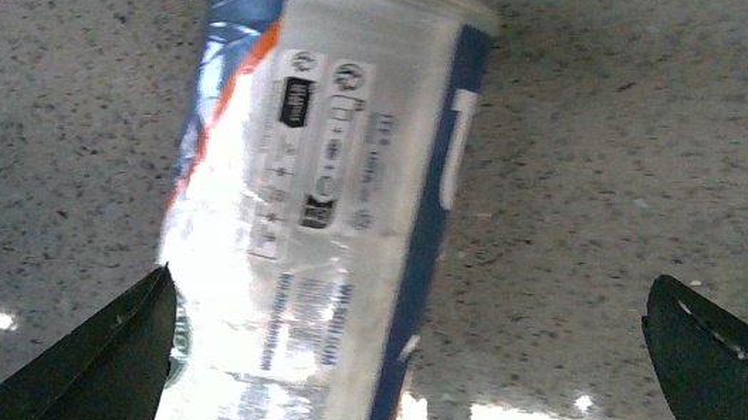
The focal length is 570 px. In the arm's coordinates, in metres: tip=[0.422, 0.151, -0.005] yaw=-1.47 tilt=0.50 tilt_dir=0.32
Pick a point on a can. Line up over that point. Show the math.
Can: at (335, 91)
Where the gripper would land: (403, 255)
Offset right in the picture ~ -0.014 m
Offset up in the picture ~ 0.037 m
Picture right, in the arm's axes = (cos(yaw), sin(yaw)) = (cos(-1.47), sin(-1.47)) = (0.101, -0.995)
Picture up, in the arm's axes = (-sin(yaw), cos(yaw)) = (0.995, 0.101)
Move = offset right * picture right + offset up * picture up = -0.014 * (0.101, -0.995) + 0.037 * (0.995, 0.101) = (0.035, 0.018) m
New position = tip + move = (0.422, 0.151) + (0.035, 0.018) = (0.457, 0.169) m
Distance to move = sqrt(0.035**2 + 0.018**2) = 0.039 m
Already lined up (within 0.02 m)? 0.039 >= 0.02, so no
